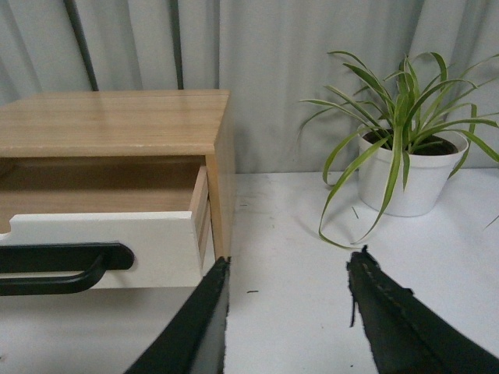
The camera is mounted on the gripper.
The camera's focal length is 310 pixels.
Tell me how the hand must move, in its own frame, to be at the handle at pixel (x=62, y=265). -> 16.3 cm to the left, 11.2 cm down, 11.4 cm forward
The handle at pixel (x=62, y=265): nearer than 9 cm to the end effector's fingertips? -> no
